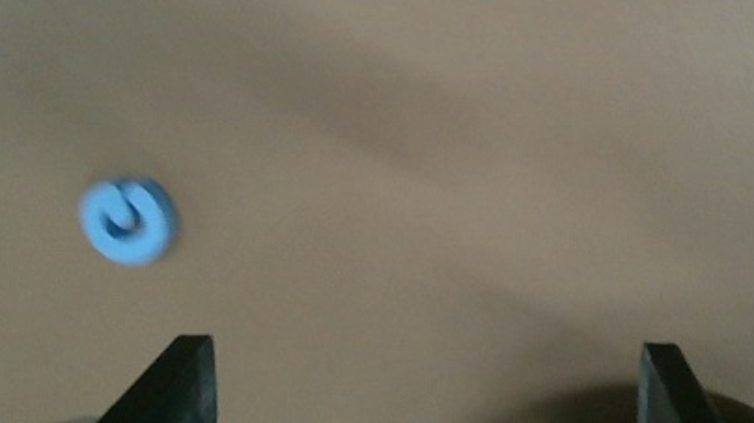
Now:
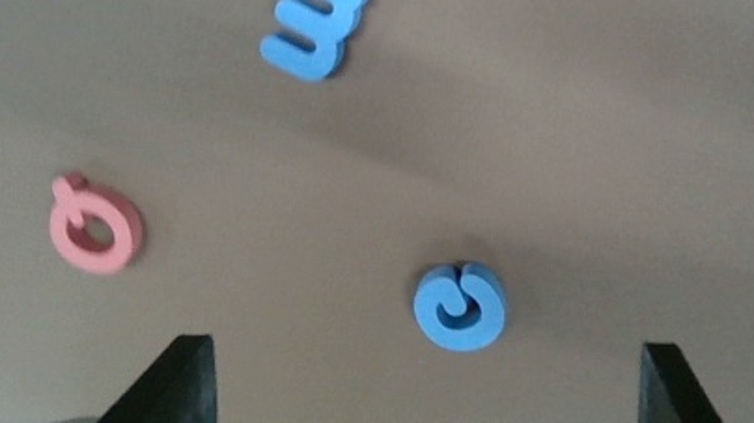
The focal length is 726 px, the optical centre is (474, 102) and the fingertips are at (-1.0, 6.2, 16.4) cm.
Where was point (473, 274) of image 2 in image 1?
[138, 185]
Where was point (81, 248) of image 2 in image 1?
out of view
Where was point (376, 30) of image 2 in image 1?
out of view
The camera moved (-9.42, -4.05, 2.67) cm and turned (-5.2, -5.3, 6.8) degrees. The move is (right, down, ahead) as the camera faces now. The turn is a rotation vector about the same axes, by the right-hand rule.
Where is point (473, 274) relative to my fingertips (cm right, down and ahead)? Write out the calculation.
Same point in image 1: (138, 185)
Lens distortion: small
Corrected for the turn = (138, 185) rotated by (5.2, 5.3, -6.8) degrees = (226, 151)
Parallax in x = 226 − 473 = -247 px
Pixels from centre = 226 − 474 = -248 px
Depth = (focal length × move right − pixels from centre × move ahead) ÷ parallax = (726 × (-9.42) − (-248) × 2.67) ÷ (-247) = (-6838.92 − (-662.16)) ÷ (-247) = -6176.76 ÷ (-247) = 25.0 cm
Right of the camera = (x − centre x) × depth ÷ focal length = (473 − 474) × 25.0 ÷ 726 = 0.0 cm
Down from the camera = (y − centre y) × depth ÷ focal length = (274 − 102) × 25.0 ÷ 726 = 5.9 cm
Offset = (right, down, depth) − fingertips = (0.0, 5.9, 25.0) − (-1.0, 6.2, 16.4) = (1.0, -0.3, 8.6) cm
Between the fingers? no
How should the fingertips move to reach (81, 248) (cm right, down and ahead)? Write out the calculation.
Same point in image 1: out of view, so can't triangulate
Depth ≈ 26.6 cm
Right of the camera ≈ -14.6 cm
Down from the camera ≈ 5.4 cm
Offset = (right, down, depth) − fingertips = (-14.6, 5.4, 26.6) − (-1.0, 6.2, 16.4) = (-13.6, -0.8, 10.2) cm
Between the fingers? no
